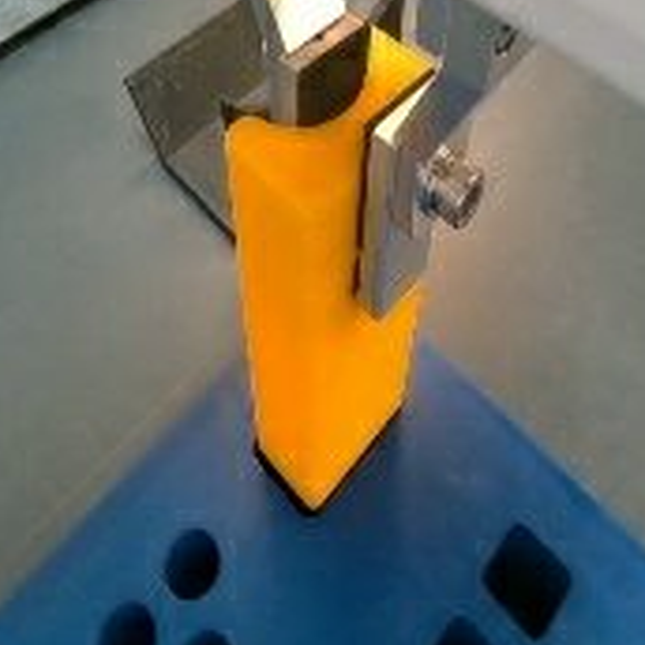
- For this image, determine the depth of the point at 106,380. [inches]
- Looks like 11.2 in.
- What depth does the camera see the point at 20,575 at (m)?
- About 0.238 m from the camera.
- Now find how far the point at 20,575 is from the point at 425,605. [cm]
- It comes to 16.9 cm.
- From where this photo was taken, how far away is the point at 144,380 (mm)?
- Roughly 283 mm from the viewpoint.
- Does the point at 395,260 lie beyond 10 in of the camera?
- no
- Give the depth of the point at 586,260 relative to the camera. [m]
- Roughly 0.315 m.
